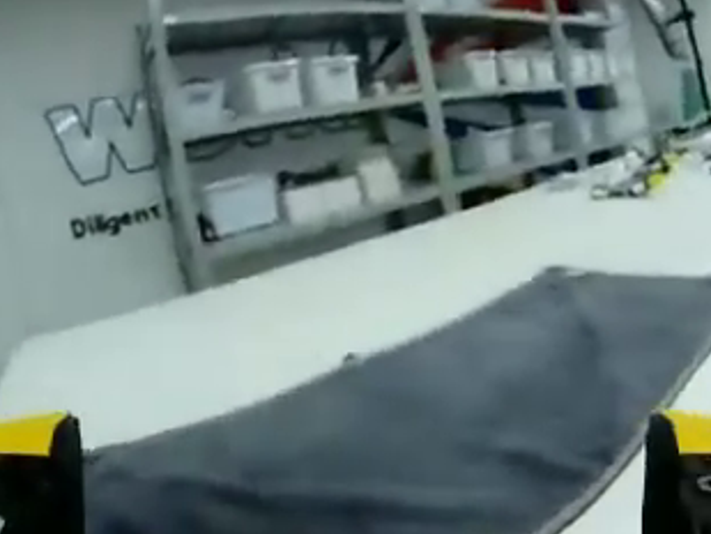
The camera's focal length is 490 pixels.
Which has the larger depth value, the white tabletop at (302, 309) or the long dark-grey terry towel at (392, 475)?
Ranking the white tabletop at (302, 309) and the long dark-grey terry towel at (392, 475) by depth, the farther comes out as the white tabletop.
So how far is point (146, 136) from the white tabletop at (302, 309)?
distance from point (146, 136) to the white tabletop at (302, 309) is roughly 7.1 feet
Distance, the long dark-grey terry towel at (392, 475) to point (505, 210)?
From the long dark-grey terry towel at (392, 475) to point (505, 210) it is 3.7 feet.
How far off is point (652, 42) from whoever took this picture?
Measured from the camera, point (652, 42) is 13.9 feet away.
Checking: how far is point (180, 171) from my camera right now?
The camera depth at point (180, 171) is 6.8 feet.
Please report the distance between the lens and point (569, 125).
Looking through the camera, point (569, 125) is about 11.9 feet away.
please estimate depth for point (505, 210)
From where the picture was taken, point (505, 210) is about 4.4 feet away.
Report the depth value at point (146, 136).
Point (146, 136) appears at a camera distance of 8.3 feet.
